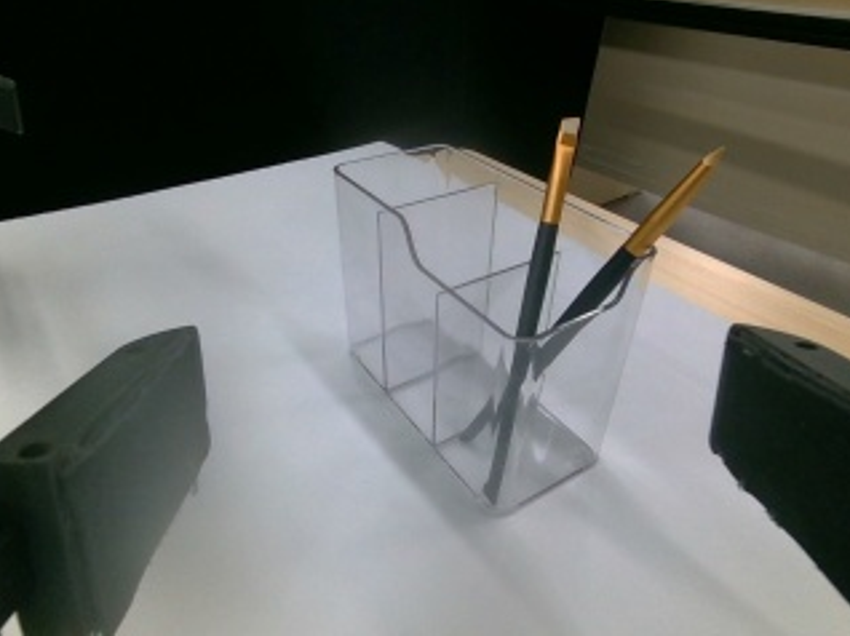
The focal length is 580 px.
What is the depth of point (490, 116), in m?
1.159
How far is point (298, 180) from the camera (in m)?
0.502
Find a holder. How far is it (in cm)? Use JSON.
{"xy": [506, 396], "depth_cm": 18.7}
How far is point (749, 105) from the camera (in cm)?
124.2
